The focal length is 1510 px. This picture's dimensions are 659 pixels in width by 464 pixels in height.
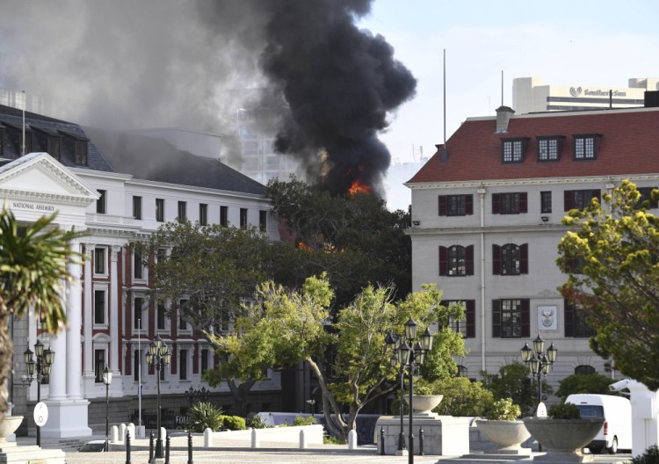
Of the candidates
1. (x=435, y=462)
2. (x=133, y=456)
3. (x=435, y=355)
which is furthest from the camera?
(x=435, y=355)

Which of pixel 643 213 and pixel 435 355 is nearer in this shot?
pixel 643 213

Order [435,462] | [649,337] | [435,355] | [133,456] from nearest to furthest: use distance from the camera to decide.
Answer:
[649,337] < [435,462] < [133,456] < [435,355]

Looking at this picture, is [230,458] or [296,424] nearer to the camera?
[230,458]

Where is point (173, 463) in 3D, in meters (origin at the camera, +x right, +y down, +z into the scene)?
(-5.39, 8.00, 52.31)

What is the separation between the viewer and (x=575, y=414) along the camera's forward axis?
3928cm

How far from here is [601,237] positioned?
131ft

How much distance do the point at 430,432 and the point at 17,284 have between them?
95.0 feet

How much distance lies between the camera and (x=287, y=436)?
70625mm

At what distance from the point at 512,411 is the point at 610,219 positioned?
968cm

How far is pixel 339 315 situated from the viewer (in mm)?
78688

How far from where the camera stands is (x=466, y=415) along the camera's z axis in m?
71.2

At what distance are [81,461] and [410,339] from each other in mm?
14110

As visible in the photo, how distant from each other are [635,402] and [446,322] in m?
35.2

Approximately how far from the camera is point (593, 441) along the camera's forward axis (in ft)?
186

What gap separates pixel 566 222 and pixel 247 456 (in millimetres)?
20368

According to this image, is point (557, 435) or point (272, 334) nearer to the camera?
point (557, 435)

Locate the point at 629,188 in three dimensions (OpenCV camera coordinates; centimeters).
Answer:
(805, -117, 4059)

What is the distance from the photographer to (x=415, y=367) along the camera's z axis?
67.8 m

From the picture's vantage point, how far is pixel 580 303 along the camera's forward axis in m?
41.3

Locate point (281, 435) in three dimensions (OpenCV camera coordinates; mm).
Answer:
(-2227, 9459, 70375)

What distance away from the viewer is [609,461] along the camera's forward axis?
39688mm

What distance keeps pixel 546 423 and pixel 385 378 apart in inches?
1403
